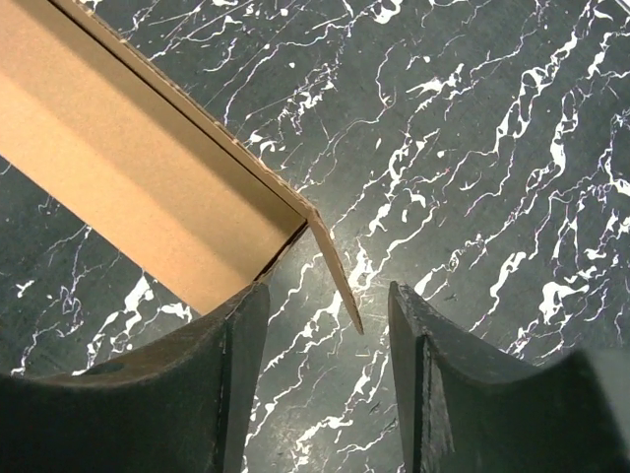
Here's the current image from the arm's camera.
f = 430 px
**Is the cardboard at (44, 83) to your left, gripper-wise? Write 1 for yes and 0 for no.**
1

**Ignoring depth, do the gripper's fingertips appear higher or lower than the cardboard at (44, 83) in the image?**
Lower.

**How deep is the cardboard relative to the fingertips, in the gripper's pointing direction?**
About 78 mm.

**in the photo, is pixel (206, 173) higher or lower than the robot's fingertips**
Higher.

